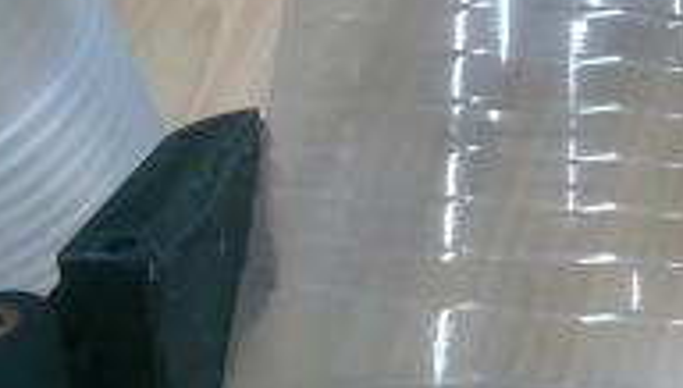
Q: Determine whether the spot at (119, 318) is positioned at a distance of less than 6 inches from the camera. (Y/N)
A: Y.
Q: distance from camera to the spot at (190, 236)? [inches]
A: Approximately 3.2 inches.
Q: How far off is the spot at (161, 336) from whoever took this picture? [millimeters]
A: Approximately 77 millimeters.
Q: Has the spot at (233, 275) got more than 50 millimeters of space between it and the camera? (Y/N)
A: Y.
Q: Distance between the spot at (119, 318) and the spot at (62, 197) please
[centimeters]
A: Approximately 7.4 centimeters.
